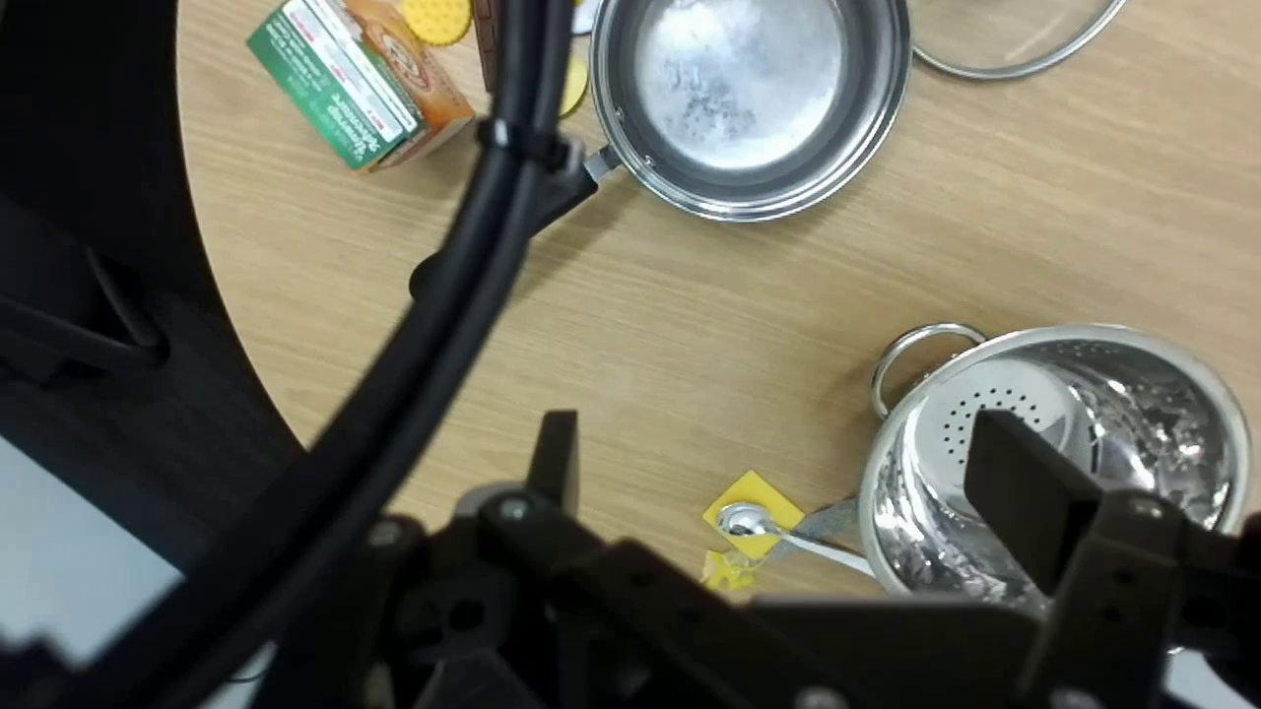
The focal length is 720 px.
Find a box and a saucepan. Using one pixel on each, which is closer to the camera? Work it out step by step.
Box: pixel (360, 83), depth: about 39.8 cm
Saucepan: pixel (744, 83), depth: about 49.1 cm
Comparison: 39.8 < 49.1
Closer to the camera: box
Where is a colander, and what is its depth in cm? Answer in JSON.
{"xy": [1143, 394], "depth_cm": 48.6}
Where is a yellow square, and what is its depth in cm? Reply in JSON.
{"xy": [754, 485], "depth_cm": 60.0}
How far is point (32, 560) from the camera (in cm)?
135.6
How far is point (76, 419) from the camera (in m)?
1.452
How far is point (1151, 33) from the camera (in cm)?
47.0
